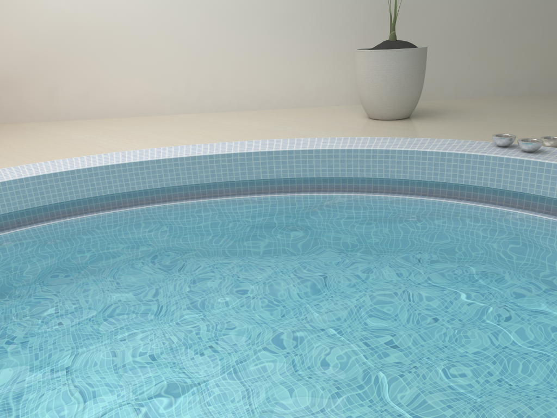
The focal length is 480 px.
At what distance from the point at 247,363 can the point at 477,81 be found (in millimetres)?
4930

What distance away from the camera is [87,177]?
3160 mm

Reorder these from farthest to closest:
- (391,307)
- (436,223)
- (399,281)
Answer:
(436,223)
(399,281)
(391,307)

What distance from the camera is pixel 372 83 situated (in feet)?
14.5

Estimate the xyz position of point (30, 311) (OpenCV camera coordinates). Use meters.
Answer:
(-1.09, 0.45, 2.12)

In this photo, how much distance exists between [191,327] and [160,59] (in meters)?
4.17

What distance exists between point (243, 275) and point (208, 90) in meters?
3.64

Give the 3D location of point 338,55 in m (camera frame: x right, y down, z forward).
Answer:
(0.67, -1.71, 5.40)

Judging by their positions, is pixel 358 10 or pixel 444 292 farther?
pixel 358 10

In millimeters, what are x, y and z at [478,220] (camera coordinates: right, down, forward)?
(1177, 65, 2832)

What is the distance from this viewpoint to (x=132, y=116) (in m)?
5.59

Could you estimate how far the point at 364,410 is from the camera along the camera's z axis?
4.83ft

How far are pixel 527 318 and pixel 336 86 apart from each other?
4.08 metres

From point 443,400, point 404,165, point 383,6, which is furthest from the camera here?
point 383,6

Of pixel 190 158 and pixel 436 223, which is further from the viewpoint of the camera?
pixel 190 158

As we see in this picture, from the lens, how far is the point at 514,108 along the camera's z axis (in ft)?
15.8

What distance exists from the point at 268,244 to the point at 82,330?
1064mm

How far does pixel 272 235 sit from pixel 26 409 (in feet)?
5.00

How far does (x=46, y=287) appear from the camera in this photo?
2.32m

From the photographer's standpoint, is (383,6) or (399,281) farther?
(383,6)

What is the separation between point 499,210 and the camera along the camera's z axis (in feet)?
9.69

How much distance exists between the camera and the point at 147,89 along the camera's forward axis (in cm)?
549

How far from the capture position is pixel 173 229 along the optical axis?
2.95m
